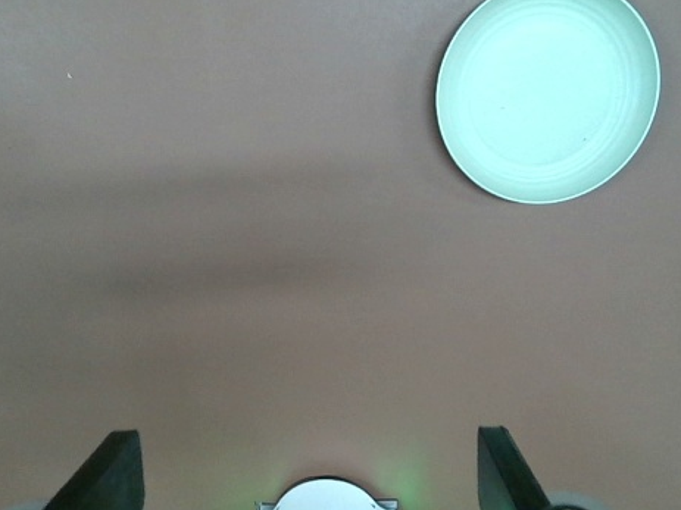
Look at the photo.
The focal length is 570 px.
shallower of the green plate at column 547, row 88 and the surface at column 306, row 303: the green plate at column 547, row 88
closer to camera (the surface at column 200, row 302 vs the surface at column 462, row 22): the surface at column 462, row 22
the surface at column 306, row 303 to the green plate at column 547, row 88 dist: 0.354 m
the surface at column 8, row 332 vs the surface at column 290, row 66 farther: the surface at column 8, row 332
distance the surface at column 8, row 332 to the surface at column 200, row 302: 0.244 m
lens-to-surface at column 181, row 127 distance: 0.607 m
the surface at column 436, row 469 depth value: 0.736 m
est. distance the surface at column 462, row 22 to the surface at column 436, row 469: 0.538 m
